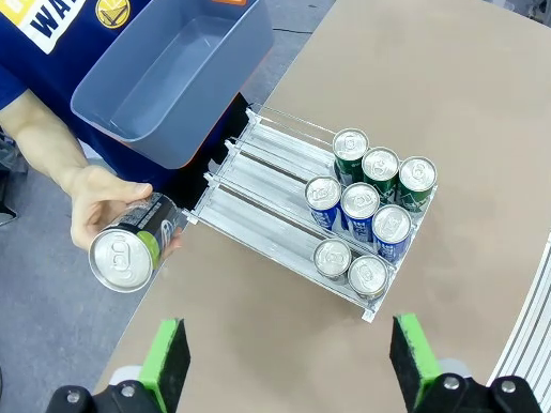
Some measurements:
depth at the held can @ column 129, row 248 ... 10.6in
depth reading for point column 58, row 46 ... 18.6in
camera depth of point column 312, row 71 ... 29.9in
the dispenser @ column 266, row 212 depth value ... 26.7in
